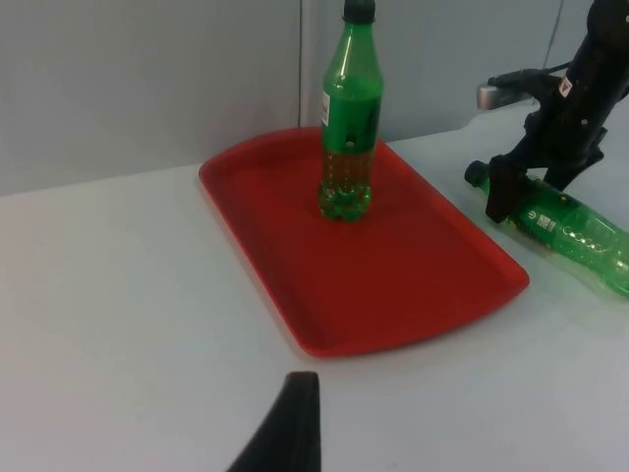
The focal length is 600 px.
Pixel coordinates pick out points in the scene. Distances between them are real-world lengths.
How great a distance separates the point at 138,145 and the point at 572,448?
562 mm

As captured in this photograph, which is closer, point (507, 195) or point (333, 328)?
point (333, 328)

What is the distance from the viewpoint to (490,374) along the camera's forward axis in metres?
0.54

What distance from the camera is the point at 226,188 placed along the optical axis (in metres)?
0.74

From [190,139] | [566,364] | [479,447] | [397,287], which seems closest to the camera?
[479,447]

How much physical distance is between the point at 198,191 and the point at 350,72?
0.25 metres

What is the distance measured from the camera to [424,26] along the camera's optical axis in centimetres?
77.0

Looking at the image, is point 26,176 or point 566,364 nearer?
point 566,364

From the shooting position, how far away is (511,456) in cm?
47.3

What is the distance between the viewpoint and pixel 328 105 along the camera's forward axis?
1.994 ft

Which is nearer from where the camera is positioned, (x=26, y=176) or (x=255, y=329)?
(x=255, y=329)

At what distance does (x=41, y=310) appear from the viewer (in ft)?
1.87

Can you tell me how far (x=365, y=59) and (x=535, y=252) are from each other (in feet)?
0.93

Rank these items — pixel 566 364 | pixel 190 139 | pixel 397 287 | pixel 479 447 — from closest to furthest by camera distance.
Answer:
pixel 479 447 → pixel 566 364 → pixel 397 287 → pixel 190 139

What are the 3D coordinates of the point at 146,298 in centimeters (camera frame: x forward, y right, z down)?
(58.8, -16.7, 5.0)

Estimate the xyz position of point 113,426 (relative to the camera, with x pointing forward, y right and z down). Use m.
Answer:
(0.477, -0.161, 0.141)

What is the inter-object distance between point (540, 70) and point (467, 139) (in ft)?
0.77

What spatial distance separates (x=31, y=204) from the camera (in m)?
0.70

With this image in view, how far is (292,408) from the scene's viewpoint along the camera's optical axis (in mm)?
100

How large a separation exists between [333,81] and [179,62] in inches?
7.88

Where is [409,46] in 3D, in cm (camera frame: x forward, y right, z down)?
(78.0, 11.7, -25.8)

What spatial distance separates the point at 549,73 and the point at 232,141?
0.39 meters

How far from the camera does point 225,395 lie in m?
0.50
